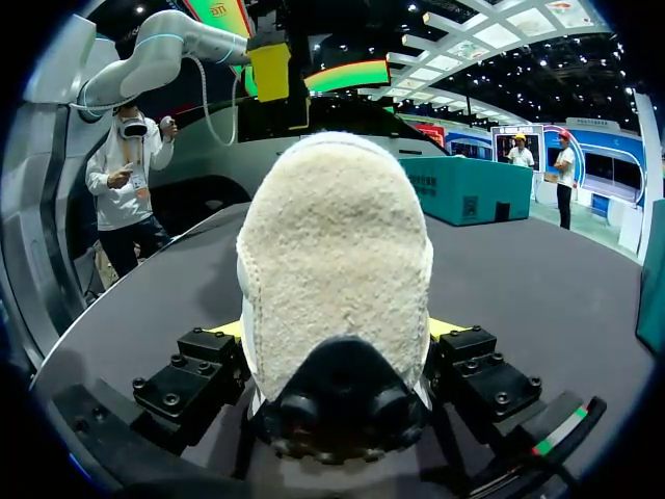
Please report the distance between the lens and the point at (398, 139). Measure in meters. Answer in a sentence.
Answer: Seen from the camera, the point at (398, 139) lies at a depth of 2.542 metres.
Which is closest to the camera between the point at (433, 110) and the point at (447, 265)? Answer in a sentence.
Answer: Looking at the point at (433, 110) and the point at (447, 265), the camera sits closer to the point at (447, 265).
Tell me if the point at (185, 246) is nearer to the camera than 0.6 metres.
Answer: Yes
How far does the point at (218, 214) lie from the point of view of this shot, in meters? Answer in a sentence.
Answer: The point at (218, 214) lies at roughly 0.714 metres from the camera.
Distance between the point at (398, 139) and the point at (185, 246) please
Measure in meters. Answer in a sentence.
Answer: As the crow flies, the point at (398, 139) to the point at (185, 246) is 2.745 metres.
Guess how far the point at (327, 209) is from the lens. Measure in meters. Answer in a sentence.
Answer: The distance from the camera to the point at (327, 209) is 0.062 metres.
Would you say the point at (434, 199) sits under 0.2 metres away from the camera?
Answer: No
